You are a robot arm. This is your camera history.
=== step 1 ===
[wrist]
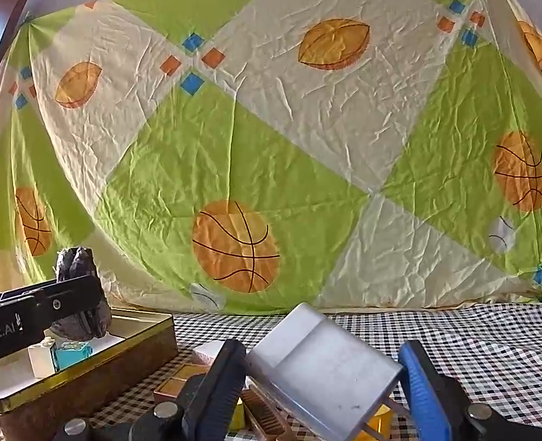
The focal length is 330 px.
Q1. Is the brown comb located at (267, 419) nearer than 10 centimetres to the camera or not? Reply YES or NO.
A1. NO

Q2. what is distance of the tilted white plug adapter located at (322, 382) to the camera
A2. 9.6 centimetres

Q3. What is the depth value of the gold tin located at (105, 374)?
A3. 26.3 centimetres

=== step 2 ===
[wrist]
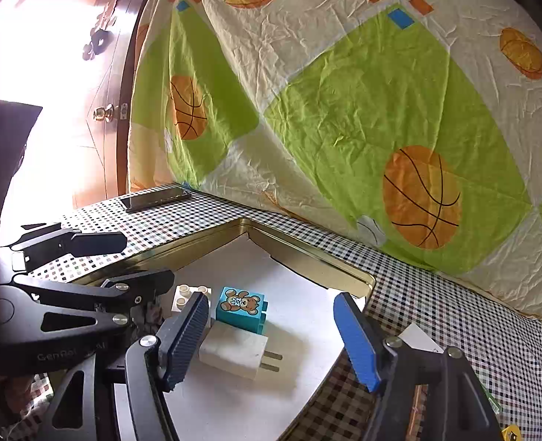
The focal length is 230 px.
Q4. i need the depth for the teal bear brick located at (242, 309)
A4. 17.7 centimetres

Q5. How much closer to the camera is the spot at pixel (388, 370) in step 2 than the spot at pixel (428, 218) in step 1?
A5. 44.8 centimetres

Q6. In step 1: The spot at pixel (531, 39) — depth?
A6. 47.2 centimetres

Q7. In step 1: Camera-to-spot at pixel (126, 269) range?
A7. 60.6 centimetres

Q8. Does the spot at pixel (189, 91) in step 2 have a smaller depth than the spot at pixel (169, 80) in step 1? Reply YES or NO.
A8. YES

